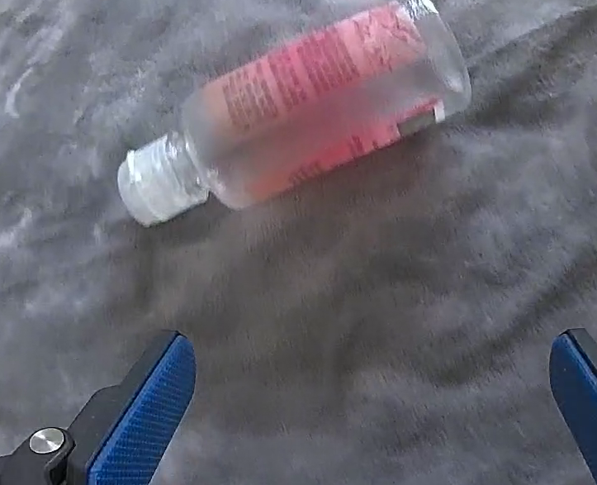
Is the separation between pixel x=414, y=358 and the camera under 13 centimetres? True or false? -> False.
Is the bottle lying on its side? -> Yes, the bottle is lying on its side.
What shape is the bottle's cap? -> A short cylinder
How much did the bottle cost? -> I can't tell from the photo how much it cost.
